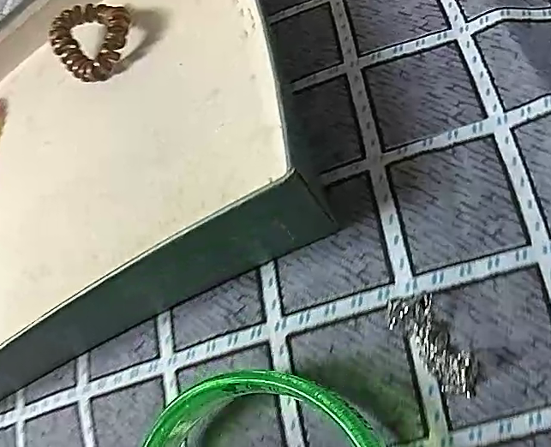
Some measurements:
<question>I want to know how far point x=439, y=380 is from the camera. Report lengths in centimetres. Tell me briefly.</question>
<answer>Estimated at 12.6 centimetres.</answer>
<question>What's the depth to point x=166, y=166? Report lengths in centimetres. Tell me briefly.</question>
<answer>About 19.3 centimetres.</answer>
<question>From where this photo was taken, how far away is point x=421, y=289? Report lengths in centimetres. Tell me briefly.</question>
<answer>Roughly 13.7 centimetres.</answer>
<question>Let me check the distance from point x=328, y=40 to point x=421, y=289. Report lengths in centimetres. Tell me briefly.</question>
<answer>Best guess: 10.4 centimetres.</answer>
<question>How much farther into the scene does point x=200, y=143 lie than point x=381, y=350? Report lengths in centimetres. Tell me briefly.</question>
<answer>The gap is 5.5 centimetres.</answer>
